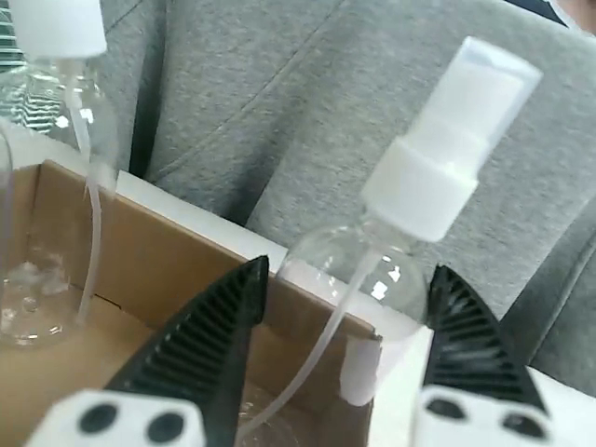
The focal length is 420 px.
<question>Is the distance from the camera to the surface at [93, 327] greater than the distance to the surface at [131, 130]?</question>
<answer>No</answer>
<question>What's the distance from my viewpoint to the surface at [555, 196] (cm)? Number only.</question>
<answer>24.2</answer>
<question>What is the depth value of the surface at [387, 282] (cm)? Number only.</question>
<answer>11.8</answer>
<question>How far from the camera would you say the surface at [520, 287] is (cm)? Number only.</question>
<answer>26.0</answer>
<question>Measured from the camera, is the surface at [413, 106] farther than the surface at [208, 156]?</question>
<answer>No</answer>
<question>I'd like to know the distance between the surface at [93, 327] and the surface at [413, 106]. Measure in cm. Number only.</question>
<answer>19.8</answer>
